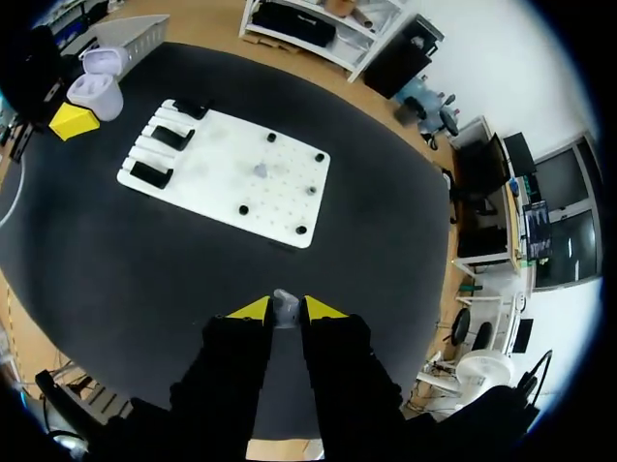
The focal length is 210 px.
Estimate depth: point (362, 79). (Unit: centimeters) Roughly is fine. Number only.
162
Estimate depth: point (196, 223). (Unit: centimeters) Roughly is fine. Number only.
23
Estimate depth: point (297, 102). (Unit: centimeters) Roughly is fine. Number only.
32
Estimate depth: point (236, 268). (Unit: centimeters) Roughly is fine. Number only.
25
